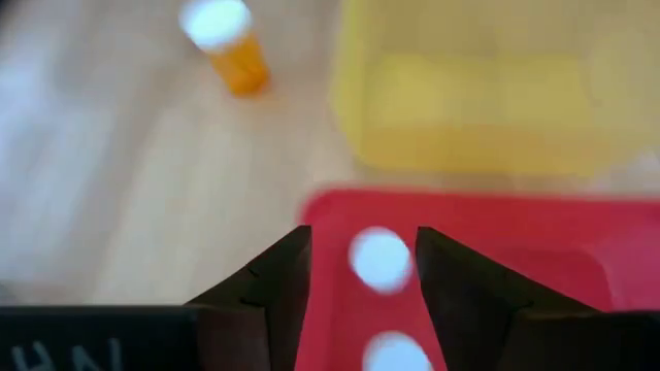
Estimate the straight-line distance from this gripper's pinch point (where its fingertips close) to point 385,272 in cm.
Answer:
5.2

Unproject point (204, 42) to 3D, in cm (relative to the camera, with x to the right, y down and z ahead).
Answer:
(-8.9, -10.2, 23.1)

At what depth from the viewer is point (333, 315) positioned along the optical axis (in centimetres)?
20.9

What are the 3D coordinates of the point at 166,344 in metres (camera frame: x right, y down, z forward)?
(-0.018, 0.017, 0.035)

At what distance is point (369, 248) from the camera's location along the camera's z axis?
16.1cm

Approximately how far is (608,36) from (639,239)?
0.149 metres

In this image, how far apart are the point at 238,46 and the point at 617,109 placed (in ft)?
0.899

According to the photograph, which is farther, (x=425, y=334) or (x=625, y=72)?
(x=625, y=72)

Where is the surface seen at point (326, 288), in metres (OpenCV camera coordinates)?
(-0.004, 0.064, 0.216)

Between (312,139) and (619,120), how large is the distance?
0.222 m

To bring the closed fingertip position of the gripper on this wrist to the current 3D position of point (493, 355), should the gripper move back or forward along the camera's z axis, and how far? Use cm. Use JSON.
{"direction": "back", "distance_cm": 4.7}

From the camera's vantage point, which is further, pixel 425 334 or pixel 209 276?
pixel 209 276

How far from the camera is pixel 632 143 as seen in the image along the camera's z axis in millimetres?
229

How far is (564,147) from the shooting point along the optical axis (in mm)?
234

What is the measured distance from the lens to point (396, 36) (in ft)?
0.865

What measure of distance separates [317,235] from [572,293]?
0.514 ft

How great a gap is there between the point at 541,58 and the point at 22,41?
1.710 ft

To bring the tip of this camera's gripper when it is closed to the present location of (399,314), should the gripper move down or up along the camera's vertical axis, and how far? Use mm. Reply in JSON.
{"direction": "down", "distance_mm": 58}

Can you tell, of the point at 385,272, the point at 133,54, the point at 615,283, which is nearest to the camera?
the point at 385,272

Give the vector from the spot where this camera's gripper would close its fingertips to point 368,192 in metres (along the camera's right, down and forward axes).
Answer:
(0.008, -0.018, 0.057)

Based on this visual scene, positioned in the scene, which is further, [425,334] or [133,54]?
[133,54]

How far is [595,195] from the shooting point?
8.64 inches

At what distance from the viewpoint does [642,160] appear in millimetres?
224

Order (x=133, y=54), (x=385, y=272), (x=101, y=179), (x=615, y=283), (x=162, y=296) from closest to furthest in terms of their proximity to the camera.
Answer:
(x=385, y=272)
(x=615, y=283)
(x=162, y=296)
(x=101, y=179)
(x=133, y=54)

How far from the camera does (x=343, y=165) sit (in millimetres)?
253

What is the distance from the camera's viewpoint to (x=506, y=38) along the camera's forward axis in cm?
25.6

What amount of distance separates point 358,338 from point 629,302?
0.515ft
